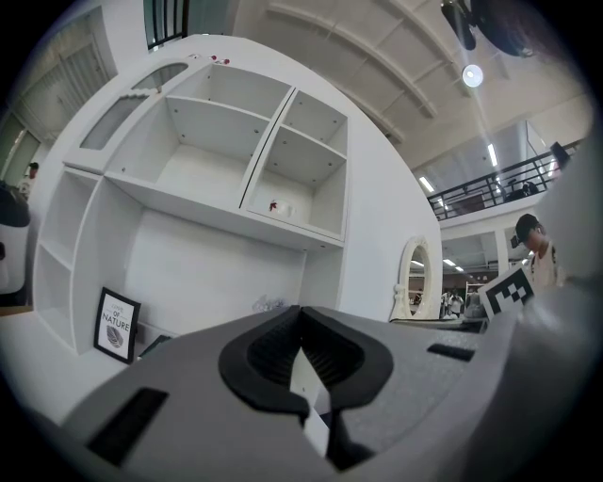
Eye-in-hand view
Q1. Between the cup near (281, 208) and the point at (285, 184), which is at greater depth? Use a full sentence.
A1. Between the cup near (281, 208) and the point at (285, 184), the one lying at greater depth is the point at (285, 184).

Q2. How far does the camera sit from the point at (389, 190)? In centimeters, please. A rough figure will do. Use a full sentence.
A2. Measured from the camera, the point at (389, 190) is 99 cm away.

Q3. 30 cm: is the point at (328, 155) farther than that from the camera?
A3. Yes.

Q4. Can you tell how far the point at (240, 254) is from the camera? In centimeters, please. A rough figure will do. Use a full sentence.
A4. The depth of the point at (240, 254) is 51 cm.

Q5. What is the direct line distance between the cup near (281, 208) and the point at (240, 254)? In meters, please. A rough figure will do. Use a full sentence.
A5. A string stretched from the cup near (281, 208) to the point at (240, 254) would measure 0.23 m.

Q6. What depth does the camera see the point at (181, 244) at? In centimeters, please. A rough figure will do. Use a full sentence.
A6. From the viewpoint of this photo, the point at (181, 244) is 43 cm away.

